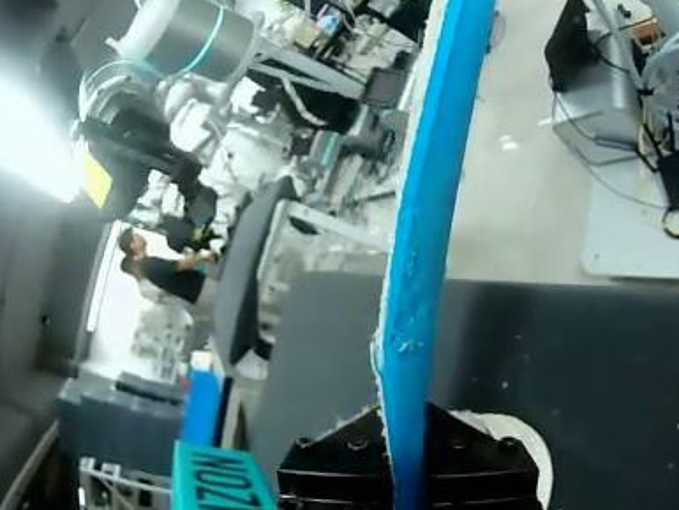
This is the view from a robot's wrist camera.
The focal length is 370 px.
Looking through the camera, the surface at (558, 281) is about 0.96 m away.
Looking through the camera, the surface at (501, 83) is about 1.53 m away.
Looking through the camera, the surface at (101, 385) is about 1.59 m away.
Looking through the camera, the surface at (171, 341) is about 4.18 m away.
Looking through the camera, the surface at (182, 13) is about 0.34 m away.
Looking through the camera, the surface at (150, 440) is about 1.56 m away.
